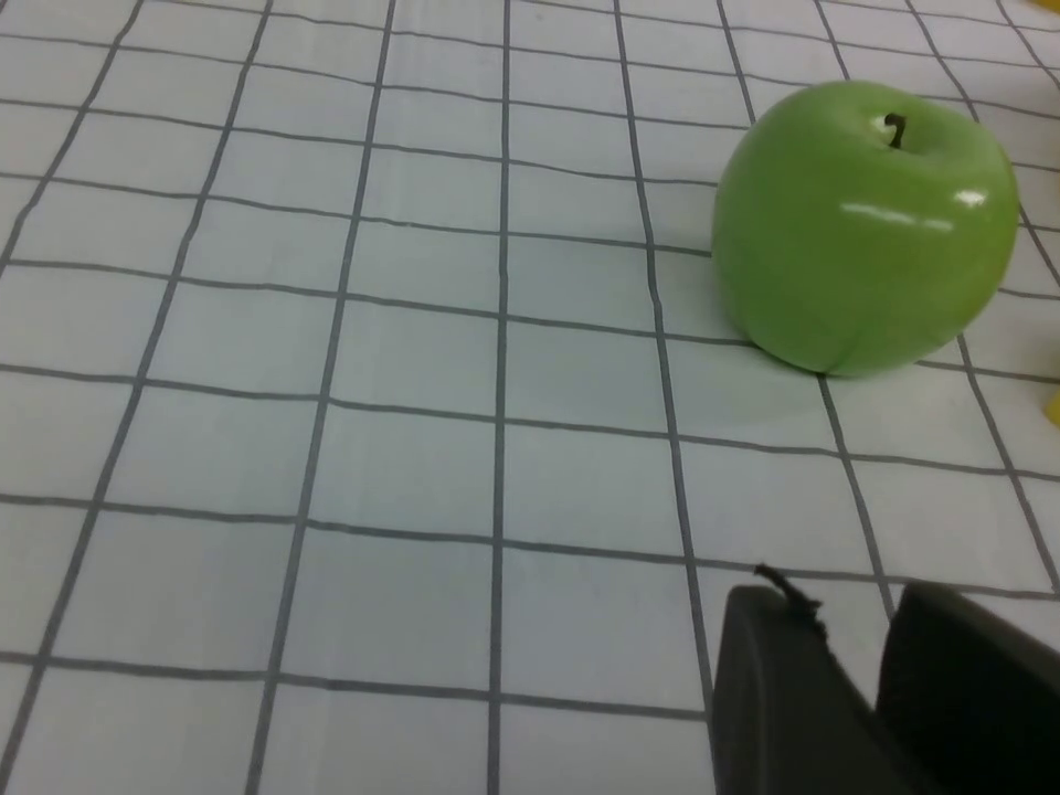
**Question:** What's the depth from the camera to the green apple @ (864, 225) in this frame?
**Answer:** Its depth is about 25.1cm.

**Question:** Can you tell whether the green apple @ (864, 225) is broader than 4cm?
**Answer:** yes

